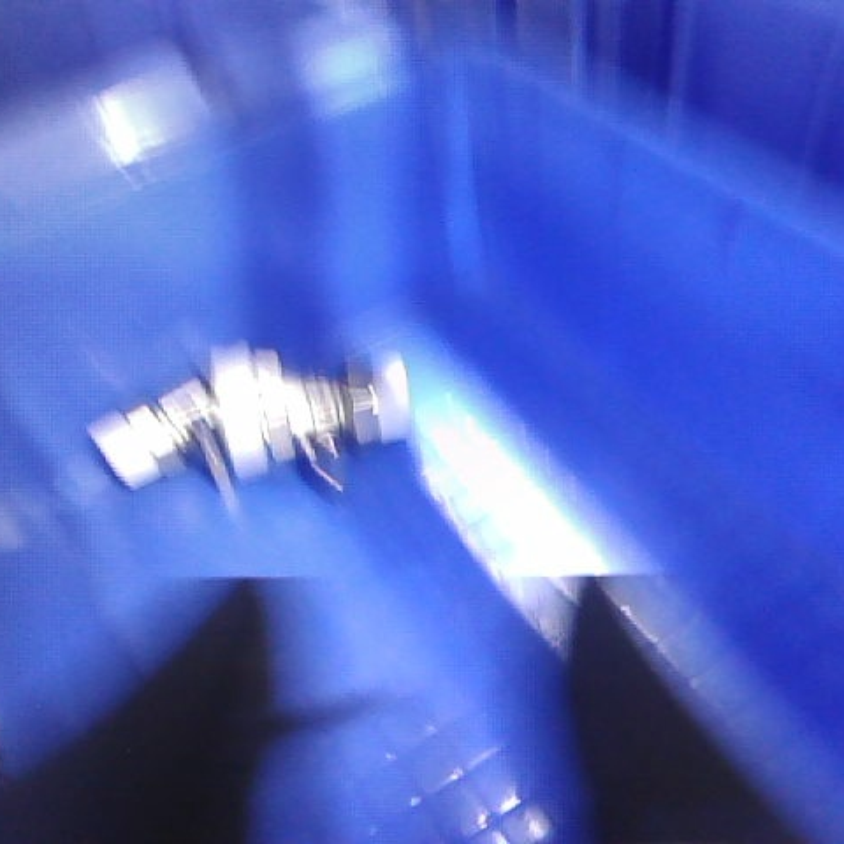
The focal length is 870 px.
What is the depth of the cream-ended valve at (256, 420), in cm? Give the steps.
True span ≈ 17.0 cm
Edge pixels: (96, 444), (409, 399)
Apparent span = √((409 − 96)² + (444 − 399)²) = 316 px
Depth = focal length × true span / apparent span = 870 × 17.0 / 316 = 46.8 cm
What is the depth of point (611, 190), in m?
0.398
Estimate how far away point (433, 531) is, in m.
0.432
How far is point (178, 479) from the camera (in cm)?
47.2
